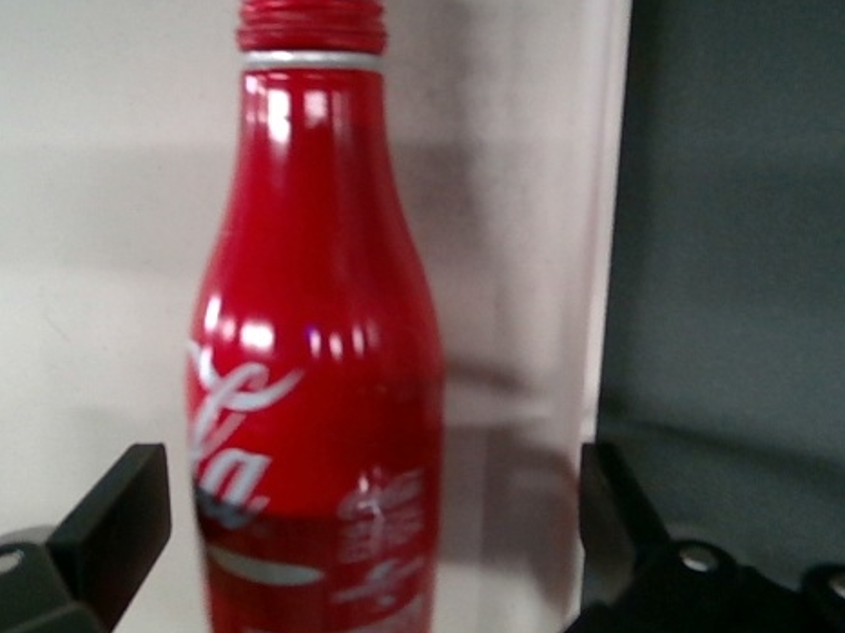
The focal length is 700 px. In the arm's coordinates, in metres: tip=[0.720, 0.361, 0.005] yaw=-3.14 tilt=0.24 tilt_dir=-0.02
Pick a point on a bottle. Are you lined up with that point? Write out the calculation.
Bottle: at (312, 378)
Going straight down, the gripper lands at: (366, 456)
Gap right in the image ≈ 0.000 m
Gap up in the image ≈ 0.029 m
Image right, in the arm's axes = (cos(yaw), sin(yaw)) = (cos(-3.14), sin(-3.14)) = (-1.000, -0.002)
Image up, in the arm's axes = (-sin(yaw), cos(yaw)) = (0.002, -1.000)
Move = gap right * image right + gap up * image up = 0.000 * (-1.000, -0.002) + 0.029 * (0.002, -1.000) = (0.000, -0.029) m
Target = tip + move = (0.720, 0.361) + (0.000, -0.029) = (0.720, 0.332) m
Length of the move = sqrt(0.000^2 + (-0.029)^2) = 0.029 m
Lined up (within 0.02 m)? 0.029 >= 0.02, so no
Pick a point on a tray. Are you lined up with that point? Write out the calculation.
Tray: at (4, 53)
Going straight down, the gripper lands at: (366, 456)
Gap right in the image ≈ -0.103 m
Gap up in the image ≈ 0.094 m
Image right, in the arm's axes = (cos(yaw), sin(yaw)) = (cos(-3.14), sin(-3.14)) = (-1.000, -0.002)
Image up, in the arm's axes = (-sin(yaw), cos(yaw)) = (0.002, -1.000)
Move = gap right * image right + gap up * image up = -0.103 * (-1.000, -0.002) + 0.094 * (0.002, -1.000) = (0.103, -0.094) m
Target = tip + move = (0.720, 0.361) + (0.103, -0.094) = (0.823, 0.267) m
Length of the move = sqrt(0.103^2 + (-0.094)^2) = 0.139 m
Lined up (within 0.02 m)? 0.139 >= 0.02, so no
